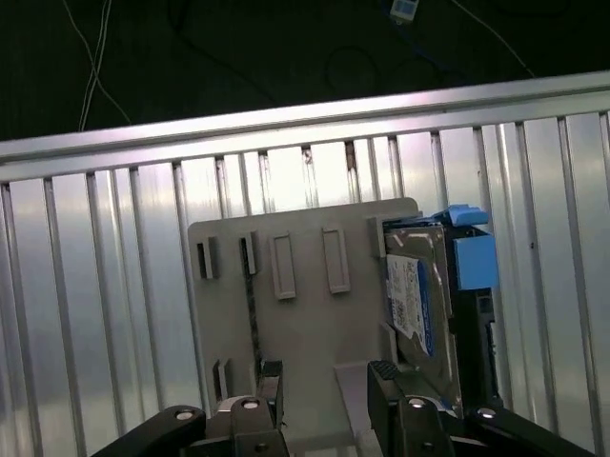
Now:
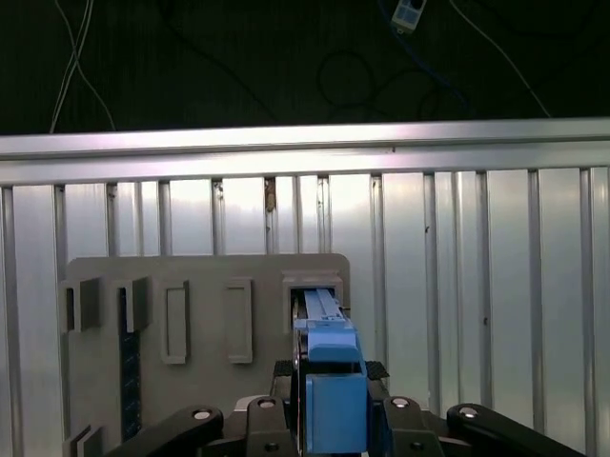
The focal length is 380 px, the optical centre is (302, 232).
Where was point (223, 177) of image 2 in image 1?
[311, 144]
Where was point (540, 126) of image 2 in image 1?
[564, 81]
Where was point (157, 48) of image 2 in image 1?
[172, 57]
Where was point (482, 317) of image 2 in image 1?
[530, 242]
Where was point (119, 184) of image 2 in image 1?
[225, 157]
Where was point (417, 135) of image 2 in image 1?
[464, 97]
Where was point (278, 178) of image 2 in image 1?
[356, 141]
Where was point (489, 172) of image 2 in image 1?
[525, 123]
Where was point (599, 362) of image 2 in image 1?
out of view
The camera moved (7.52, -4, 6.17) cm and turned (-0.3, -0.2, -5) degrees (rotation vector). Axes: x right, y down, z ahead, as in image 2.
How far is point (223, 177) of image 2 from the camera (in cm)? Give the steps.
Match in image 1: (311, 144)
Lens distortion: small
Corrected for the turn = (311, 144) rotated by (0.3, 0.2, 5) degrees = (320, 143)
Shift in x = 320 − 223 = 97 px
Pixels from centre = 320 − 302 = 18 px
Depth = (focal length × move right − pixels from centre × move ahead) ÷ shift = (380 × 7.52 − 18 × 6.17) ÷ 97 = (2857.6 − 111.06) ÷ 97 = 2746.54 ÷ 97 = 28.3 cm
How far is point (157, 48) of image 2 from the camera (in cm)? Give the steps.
Match in image 1: (172, 57)
Lens distortion: small
Corrected for the turn = (172, 57) rotated by (0.3, 0.2, 5) degrees = (189, 44)
Shift in x = 189 − 157 = 32 px
Pixels from centre = 189 − 302 = -113 px
Depth = (focal length × move right − pixels from centre × move ahead) ÷ shift = (380 × 7.52 − (-113) × 6.17) ÷ 32 = (2857.6 − (-697.21)) ÷ 32 = 3554.81 ÷ 32 = 111.1 cm
